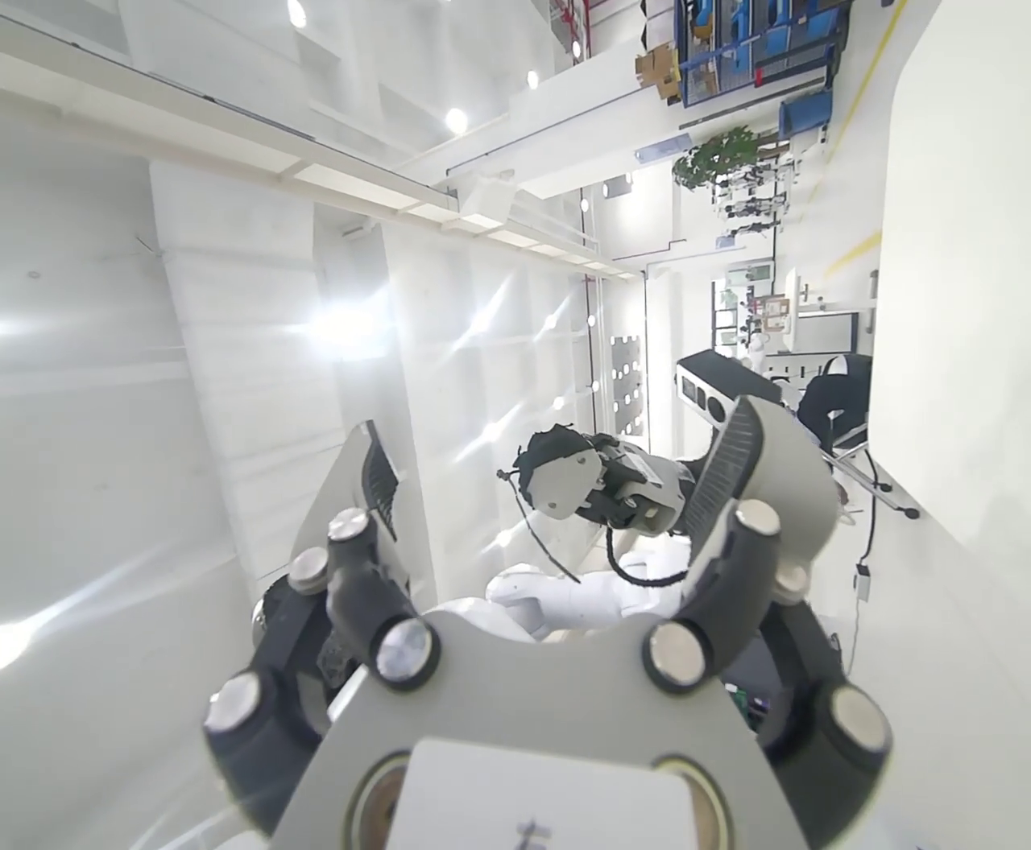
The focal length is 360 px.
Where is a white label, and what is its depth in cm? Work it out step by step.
Pixel: (463, 795)
Endpoints: (401, 794), (689, 794)
Span in the image = 689 − 401 = 288 px
True span ≈ 3.6 cm
Distance from the camera = focal length × true span ÷ span in the image = 360 × 3.6 ÷ 288 = 4.5 cm
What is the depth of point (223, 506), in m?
4.11
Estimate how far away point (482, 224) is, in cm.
550.2
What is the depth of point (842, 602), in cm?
325.1
